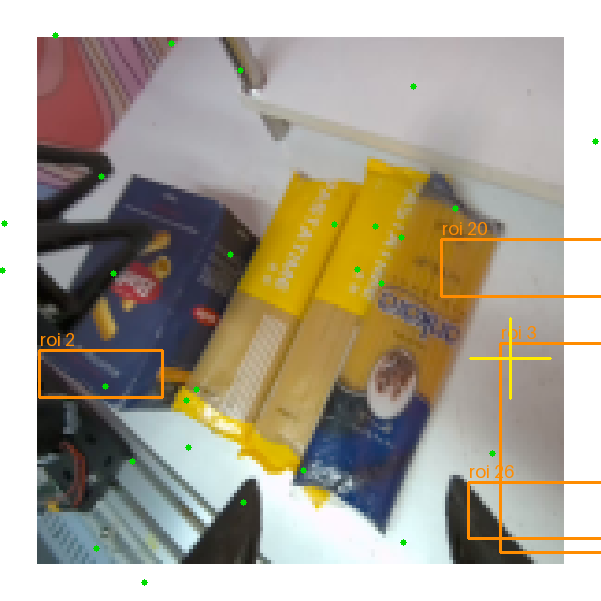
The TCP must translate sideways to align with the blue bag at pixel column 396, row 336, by 45 millimetres right.
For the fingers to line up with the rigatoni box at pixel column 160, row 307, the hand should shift 169 millimetres left.
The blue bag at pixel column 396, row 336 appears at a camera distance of 267 millimetres.
